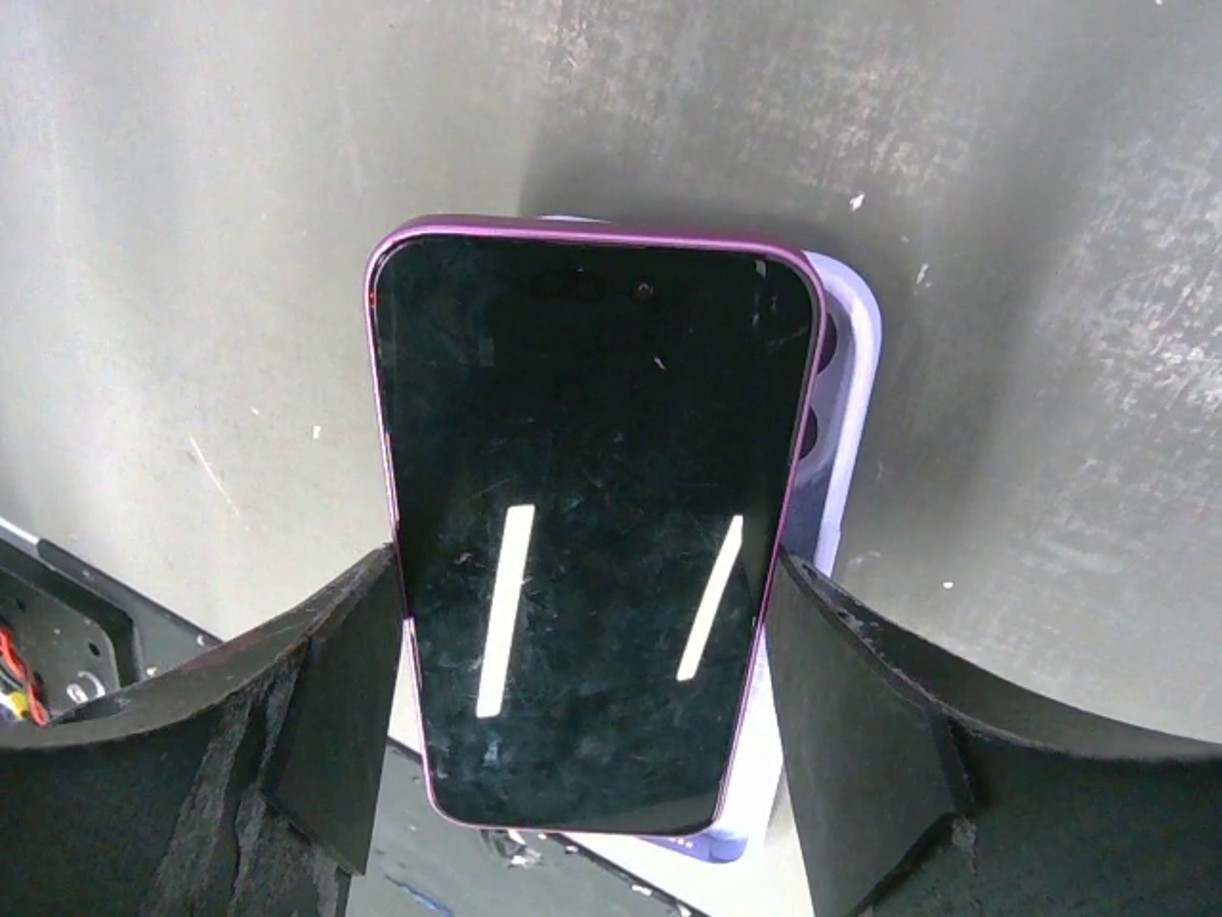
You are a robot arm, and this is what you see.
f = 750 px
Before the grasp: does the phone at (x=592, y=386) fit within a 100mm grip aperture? yep
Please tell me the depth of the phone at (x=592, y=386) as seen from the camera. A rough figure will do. The phone at (x=592, y=386) appears at a camera distance of 5in.
